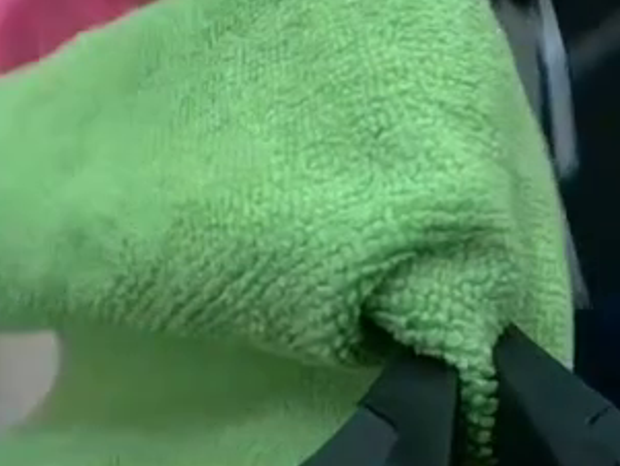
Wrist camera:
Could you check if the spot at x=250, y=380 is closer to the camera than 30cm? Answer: Yes
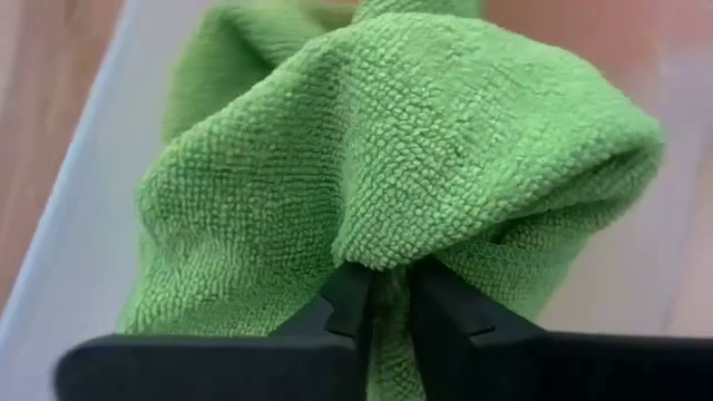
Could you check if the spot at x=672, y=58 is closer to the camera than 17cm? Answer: No
